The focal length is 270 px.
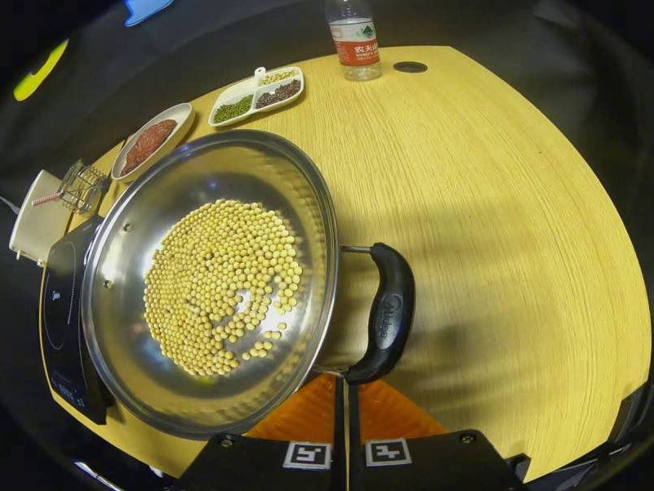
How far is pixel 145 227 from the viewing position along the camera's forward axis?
24.4cm

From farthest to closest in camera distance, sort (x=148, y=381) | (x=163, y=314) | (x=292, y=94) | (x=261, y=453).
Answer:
(x=292, y=94), (x=163, y=314), (x=148, y=381), (x=261, y=453)

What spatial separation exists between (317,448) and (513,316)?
170 mm

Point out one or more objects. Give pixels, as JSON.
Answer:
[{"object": "induction cooktop", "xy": [61, 321]}]

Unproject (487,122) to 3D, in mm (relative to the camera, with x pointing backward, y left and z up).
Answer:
(-234, -185, 169)

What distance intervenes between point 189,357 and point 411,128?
1.114ft

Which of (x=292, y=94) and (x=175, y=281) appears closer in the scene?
(x=175, y=281)

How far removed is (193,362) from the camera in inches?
7.25

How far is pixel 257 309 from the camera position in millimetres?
194

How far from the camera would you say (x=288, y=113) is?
0.32 meters

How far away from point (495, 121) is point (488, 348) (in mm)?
283

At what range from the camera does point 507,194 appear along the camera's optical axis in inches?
7.60

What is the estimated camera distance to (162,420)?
4.87 inches

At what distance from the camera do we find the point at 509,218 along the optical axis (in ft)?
0.60

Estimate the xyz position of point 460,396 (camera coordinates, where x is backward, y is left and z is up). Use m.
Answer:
(-0.136, -0.093, -0.119)

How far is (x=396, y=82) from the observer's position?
301mm

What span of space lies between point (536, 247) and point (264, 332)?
235mm

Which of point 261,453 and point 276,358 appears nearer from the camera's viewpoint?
point 261,453
